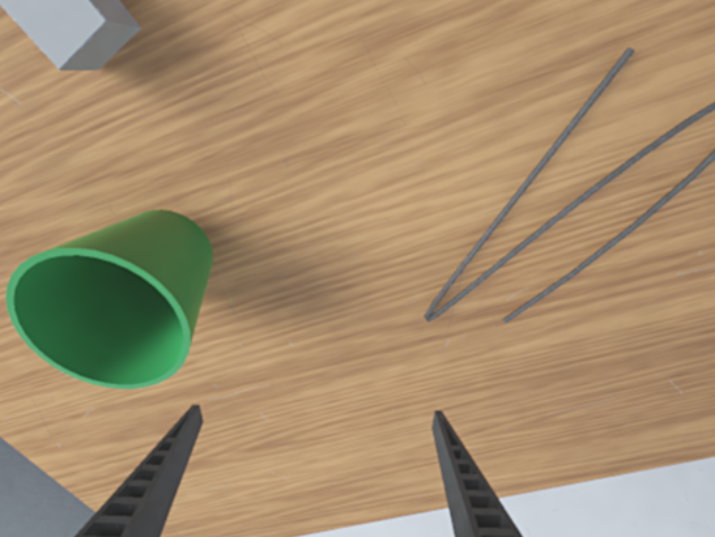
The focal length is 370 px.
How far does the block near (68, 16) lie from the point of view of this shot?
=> 14.2 centimeters.
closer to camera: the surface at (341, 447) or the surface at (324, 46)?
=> The surface at (324, 46).
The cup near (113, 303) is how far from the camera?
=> 19.8 centimeters.
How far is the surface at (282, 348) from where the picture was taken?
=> 26.2 centimeters.
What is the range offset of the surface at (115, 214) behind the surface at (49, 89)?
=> 3.1 centimeters.
